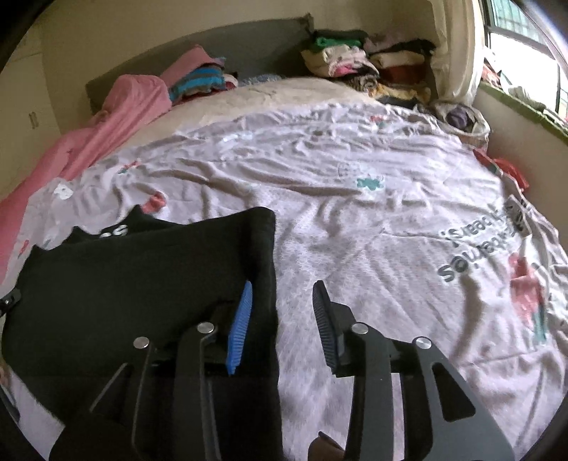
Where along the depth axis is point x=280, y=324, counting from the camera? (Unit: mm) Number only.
140

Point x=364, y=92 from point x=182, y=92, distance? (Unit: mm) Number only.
1194

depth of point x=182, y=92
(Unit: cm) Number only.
112.3

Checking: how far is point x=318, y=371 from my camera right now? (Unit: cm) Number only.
11.3

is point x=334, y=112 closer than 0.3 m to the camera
No.

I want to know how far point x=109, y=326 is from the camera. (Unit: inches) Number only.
4.7

